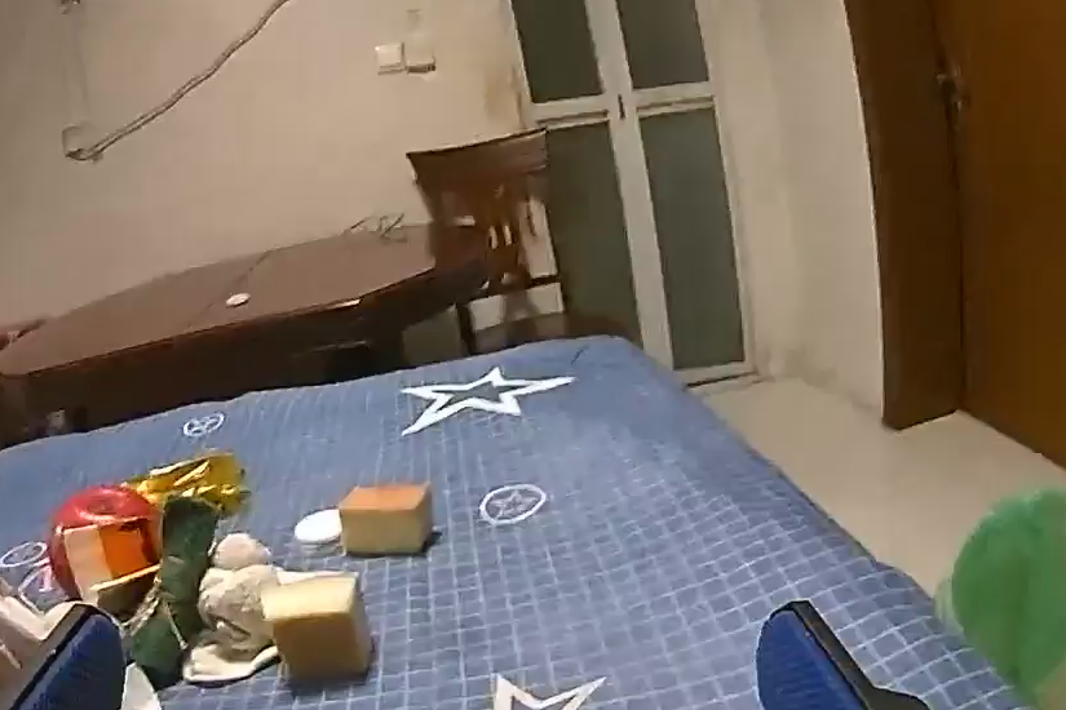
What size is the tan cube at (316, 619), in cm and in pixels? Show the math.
Physical size ≈ 5.0 cm
Opposite edges: (305, 576), (333, 680)
Size in pixels = √((333 − 305)² + (680 − 576)²) = 108 px
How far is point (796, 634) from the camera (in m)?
0.097
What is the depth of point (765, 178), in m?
2.462
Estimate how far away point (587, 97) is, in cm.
242.8
